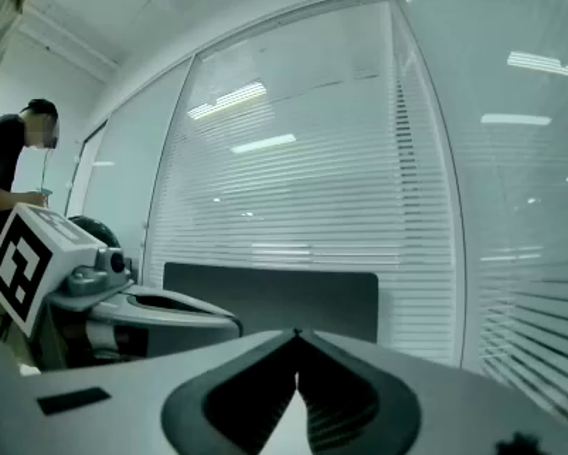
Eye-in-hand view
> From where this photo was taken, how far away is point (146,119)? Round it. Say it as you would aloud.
One hundred nineteen centimetres.
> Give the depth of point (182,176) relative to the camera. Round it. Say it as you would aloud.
Ninety-two centimetres.
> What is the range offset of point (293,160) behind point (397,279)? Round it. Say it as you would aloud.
Seventeen centimetres.
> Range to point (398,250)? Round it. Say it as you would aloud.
Fifty-four centimetres.
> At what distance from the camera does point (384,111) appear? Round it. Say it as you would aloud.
Sixty centimetres.
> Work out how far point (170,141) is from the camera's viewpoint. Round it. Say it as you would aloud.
One hundred two centimetres.
